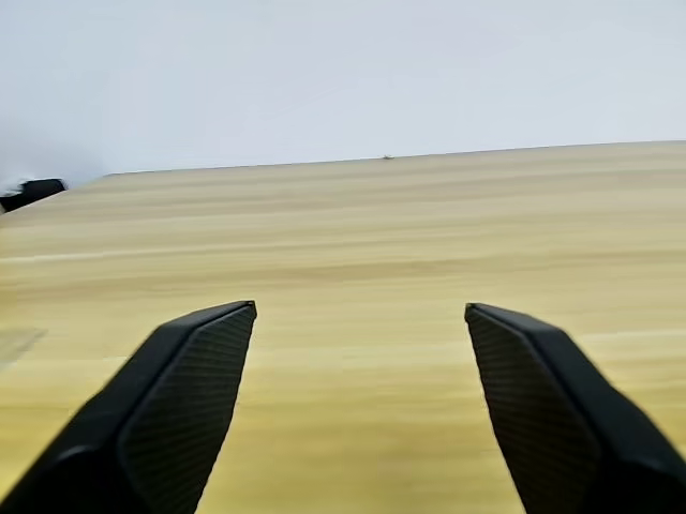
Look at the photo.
Along the optical axis, what's the offset from pixel [162, 396] to pixel [495, 323] (inches)? No need to be exact. Leave out the unit.
1
What's the depth to pixel [288, 263] (inches)? No need to be exact. Leave out the unit.
14
Who's farther from the camera here, pixel [272, 263] or pixel [153, 377]?
pixel [272, 263]
Depth to pixel [364, 293], please. [inches] No need to be exact. Leave out the unit.
11
